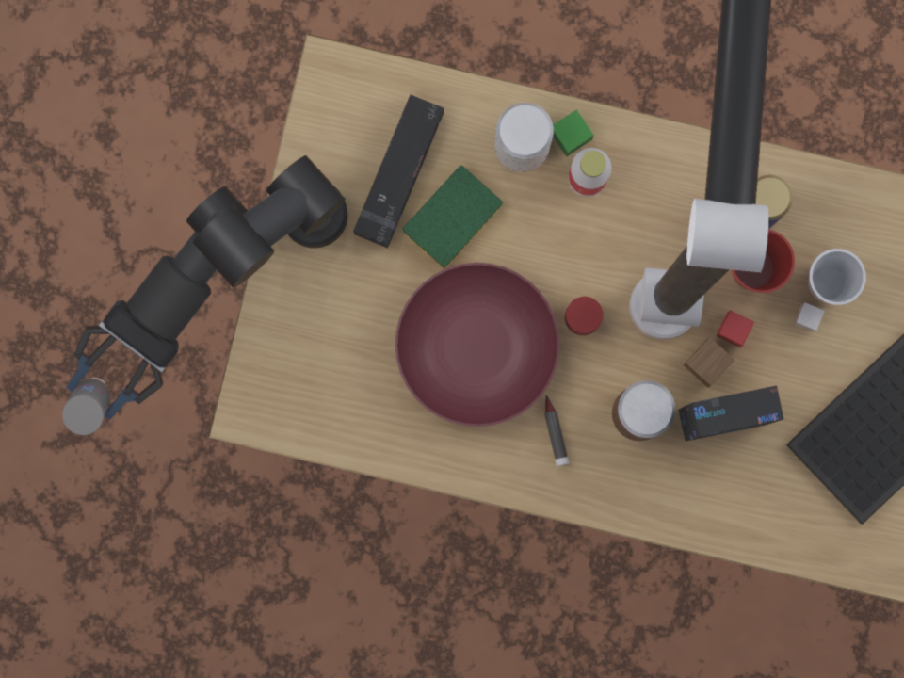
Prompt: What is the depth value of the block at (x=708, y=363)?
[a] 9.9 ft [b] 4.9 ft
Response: a

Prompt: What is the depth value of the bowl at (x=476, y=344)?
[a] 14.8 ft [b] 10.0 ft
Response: b

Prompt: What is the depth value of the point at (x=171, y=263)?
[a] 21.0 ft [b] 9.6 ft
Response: b

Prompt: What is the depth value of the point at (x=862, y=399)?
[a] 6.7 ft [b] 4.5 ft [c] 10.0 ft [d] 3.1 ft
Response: c

